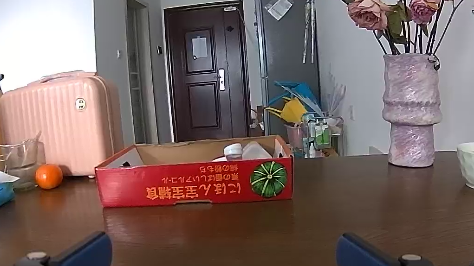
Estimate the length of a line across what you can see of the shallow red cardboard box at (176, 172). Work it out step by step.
Physical size ~ 32.6 cm
Edges: (95, 176), (293, 167)
Size in pixels = sqrt((293 - 95)**2 + (176 - 167)**2) = 198 px
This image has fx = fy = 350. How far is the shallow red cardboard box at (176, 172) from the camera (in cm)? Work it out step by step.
Depth = focal length * physical size / size in pixels = 350 * 32.6 / 198 = 57.6 cm
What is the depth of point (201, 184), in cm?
55.1
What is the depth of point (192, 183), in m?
0.551
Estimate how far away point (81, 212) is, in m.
0.552
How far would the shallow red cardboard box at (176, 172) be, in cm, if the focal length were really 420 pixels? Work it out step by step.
Depth = focal length * physical size / size in pixels = 420 * 32.6 / 198 = 69.2 cm
